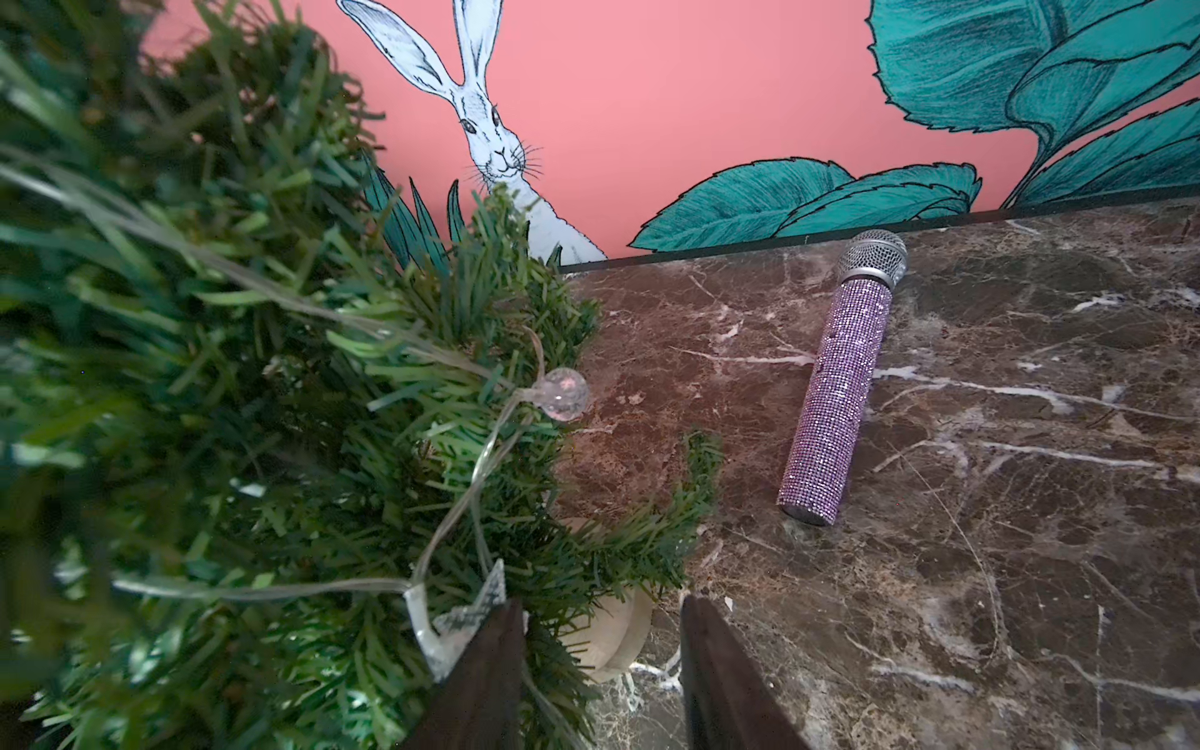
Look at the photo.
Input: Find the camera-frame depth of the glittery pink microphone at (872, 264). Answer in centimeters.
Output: 33.3 centimeters
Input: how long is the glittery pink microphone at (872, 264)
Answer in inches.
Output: 9.0 inches
